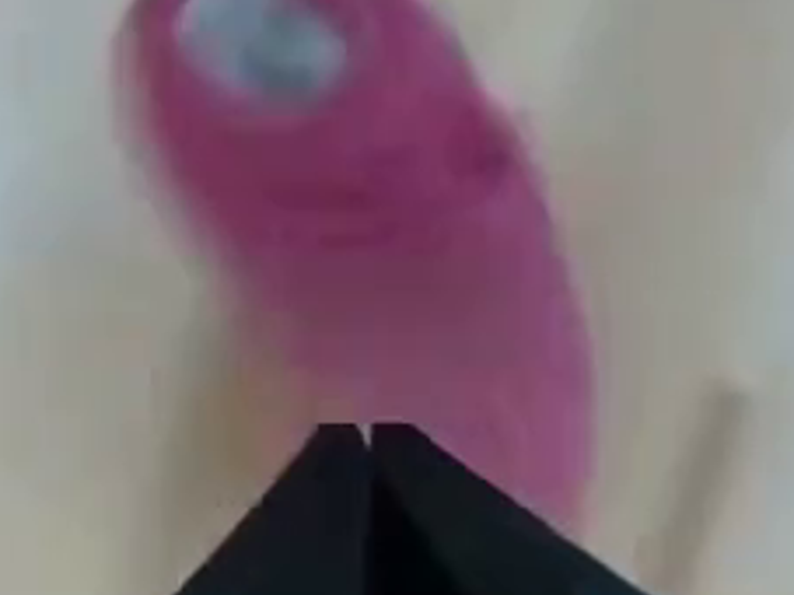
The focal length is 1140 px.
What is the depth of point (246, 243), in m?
0.211
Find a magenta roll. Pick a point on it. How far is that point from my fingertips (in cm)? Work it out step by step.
Where the fingertips would meet: pixel (376, 478), depth ≈ 11.0 cm
Magenta roll: pixel (351, 180), depth ≈ 20.9 cm
Ahead = object depth - fingertip depth = 20.9 - 11.0 = 9.9 cm
Right of the fingertips ≈ 0.5 cm
Down from the fingertips ≈ -3.7 cm
Straight-line distance = √(ahead² + right² + down²) = √(9.9² + 0.5² + (-3.7)²) = 10.6 cm
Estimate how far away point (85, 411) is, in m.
0.213
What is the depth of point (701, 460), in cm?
21.7
